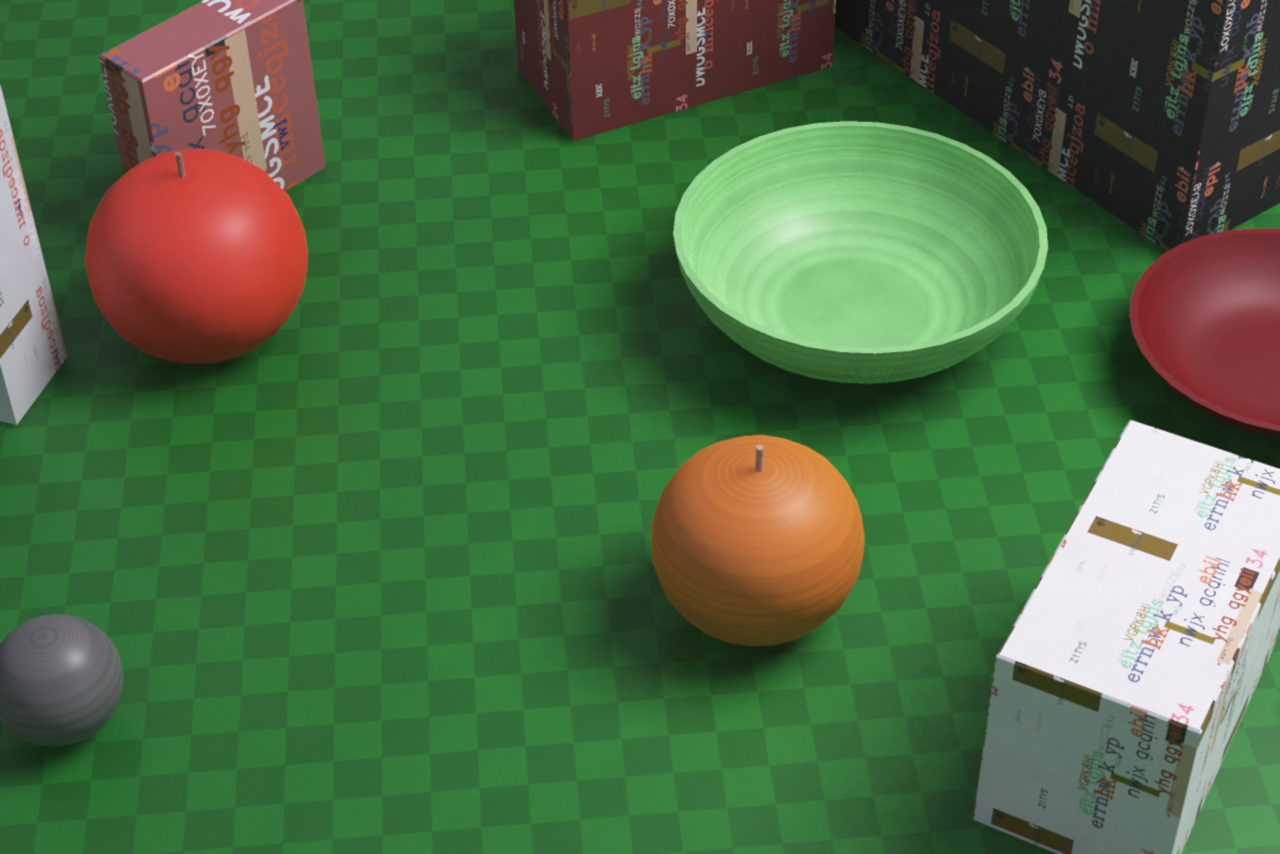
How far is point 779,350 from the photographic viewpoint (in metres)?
0.84

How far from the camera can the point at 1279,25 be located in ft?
2.88

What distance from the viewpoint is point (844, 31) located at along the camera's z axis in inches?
41.40

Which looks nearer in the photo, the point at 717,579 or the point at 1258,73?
the point at 717,579

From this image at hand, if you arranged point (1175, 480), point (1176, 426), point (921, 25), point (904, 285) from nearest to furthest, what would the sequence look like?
point (1175, 480) → point (1176, 426) → point (904, 285) → point (921, 25)

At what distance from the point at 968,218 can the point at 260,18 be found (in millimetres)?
294

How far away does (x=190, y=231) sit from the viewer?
83.8 centimetres

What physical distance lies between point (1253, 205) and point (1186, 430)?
13.5 centimetres

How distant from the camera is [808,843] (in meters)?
0.72

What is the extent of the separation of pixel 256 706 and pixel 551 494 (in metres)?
0.14

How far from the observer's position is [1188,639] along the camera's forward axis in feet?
2.21

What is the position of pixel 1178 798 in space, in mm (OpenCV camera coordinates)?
(158, 109, 671)

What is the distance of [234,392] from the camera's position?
0.88 meters

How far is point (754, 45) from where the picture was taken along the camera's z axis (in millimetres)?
1005

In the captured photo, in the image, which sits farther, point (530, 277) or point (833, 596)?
point (530, 277)

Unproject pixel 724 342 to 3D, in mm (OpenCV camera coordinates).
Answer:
(33, -33, 896)

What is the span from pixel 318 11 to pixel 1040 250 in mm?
388

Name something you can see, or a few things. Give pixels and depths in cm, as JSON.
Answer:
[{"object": "bowl", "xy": [859, 249], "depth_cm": 93.0}, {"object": "box", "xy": [1136, 652], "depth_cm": 67.1}]
